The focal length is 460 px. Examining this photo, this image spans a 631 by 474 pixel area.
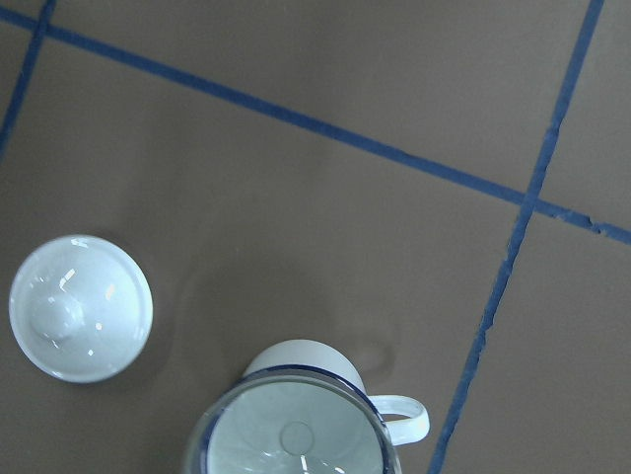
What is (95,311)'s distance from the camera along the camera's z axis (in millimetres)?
333

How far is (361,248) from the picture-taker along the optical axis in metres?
0.352

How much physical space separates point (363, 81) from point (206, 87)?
0.121 metres

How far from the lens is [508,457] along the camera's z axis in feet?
1.146

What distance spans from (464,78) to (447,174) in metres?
0.074

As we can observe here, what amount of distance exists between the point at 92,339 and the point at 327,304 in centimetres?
17.6

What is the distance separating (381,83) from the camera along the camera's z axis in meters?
0.351

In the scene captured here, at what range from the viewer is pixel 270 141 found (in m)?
0.354

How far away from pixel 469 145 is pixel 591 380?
201 millimetres

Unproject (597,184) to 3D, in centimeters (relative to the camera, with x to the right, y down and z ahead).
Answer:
(21.4, -4.1, 34.6)

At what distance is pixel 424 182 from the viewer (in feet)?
1.148

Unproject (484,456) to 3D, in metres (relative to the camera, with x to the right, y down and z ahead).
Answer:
(0.130, 0.167, 0.350)

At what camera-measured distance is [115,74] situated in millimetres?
357

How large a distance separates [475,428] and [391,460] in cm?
12.5

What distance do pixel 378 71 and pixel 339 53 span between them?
1.28 inches

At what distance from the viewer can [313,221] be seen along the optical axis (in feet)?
1.158

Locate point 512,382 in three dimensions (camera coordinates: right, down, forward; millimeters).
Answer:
(150, 110, 349)

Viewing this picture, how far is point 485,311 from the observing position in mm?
349
